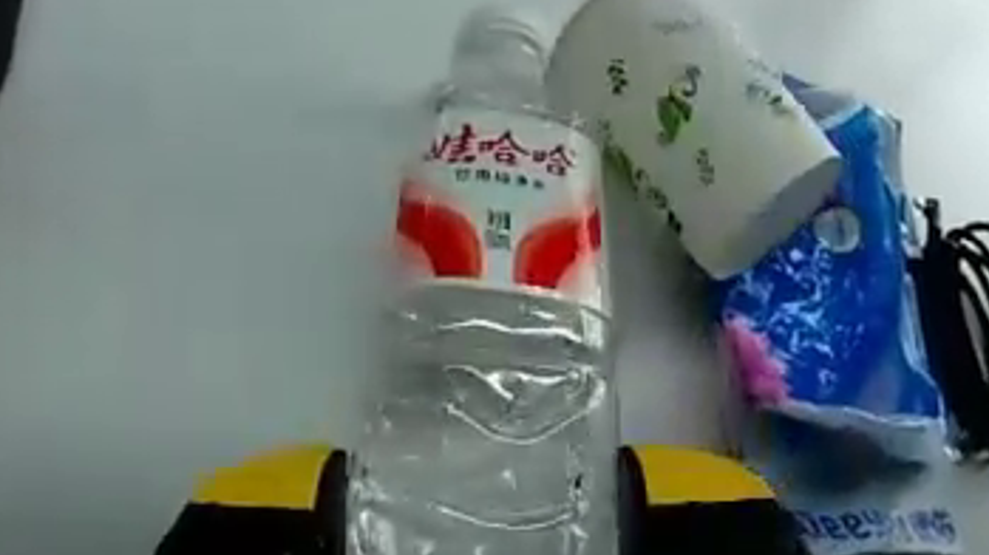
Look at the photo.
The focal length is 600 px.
> If the photo were mistakenly rotated 180 degrees and then flipped left-to-right, which side of centre would the paper cup be on, right or left?
[a] left [b] right
b
> Were the paper cup exchanged with an item placed at the very middle of the picture, in which direction, left or right, would the paper cup be carried?
[a] left [b] right
a
